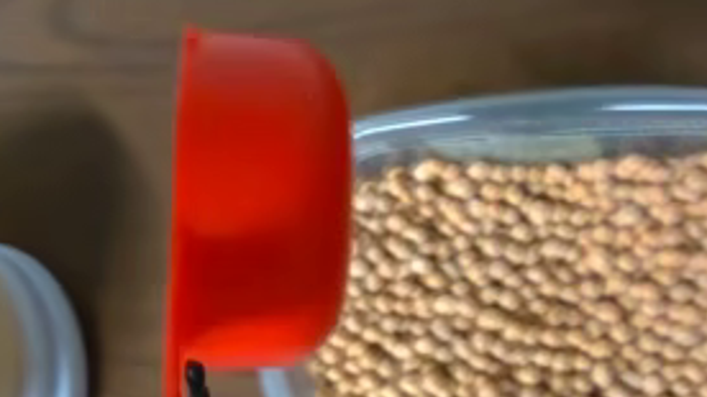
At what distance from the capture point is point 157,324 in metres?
0.382

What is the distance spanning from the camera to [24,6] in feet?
1.535

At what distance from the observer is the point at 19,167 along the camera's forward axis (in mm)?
444

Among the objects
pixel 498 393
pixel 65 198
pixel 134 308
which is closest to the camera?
pixel 498 393

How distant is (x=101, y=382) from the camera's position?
38.9 cm

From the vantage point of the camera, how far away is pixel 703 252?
10.02 inches

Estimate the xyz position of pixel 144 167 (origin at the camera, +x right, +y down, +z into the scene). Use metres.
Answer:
(-0.103, -0.016, 0.404)

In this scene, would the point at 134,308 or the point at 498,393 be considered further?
the point at 134,308

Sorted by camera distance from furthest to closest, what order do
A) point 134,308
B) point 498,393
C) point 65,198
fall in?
point 65,198 > point 134,308 > point 498,393

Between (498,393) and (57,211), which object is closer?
(498,393)

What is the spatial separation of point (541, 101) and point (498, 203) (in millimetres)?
37

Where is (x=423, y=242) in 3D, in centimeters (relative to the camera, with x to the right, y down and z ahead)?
(2.1, 1.4, 28.0)

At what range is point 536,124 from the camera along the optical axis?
10.17 inches

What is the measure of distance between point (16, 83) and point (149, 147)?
11.6 cm

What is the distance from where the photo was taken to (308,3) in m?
0.383

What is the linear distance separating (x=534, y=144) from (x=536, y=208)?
0.82 inches

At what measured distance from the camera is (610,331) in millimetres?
267

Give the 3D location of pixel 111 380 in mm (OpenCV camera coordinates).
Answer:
(-117, 88, 387)

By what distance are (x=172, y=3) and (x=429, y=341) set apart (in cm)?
23.4

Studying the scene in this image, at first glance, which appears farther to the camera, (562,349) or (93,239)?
(93,239)

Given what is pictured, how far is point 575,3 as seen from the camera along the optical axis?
333mm

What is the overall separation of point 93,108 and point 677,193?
28.6 centimetres

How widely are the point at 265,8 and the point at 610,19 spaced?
148mm
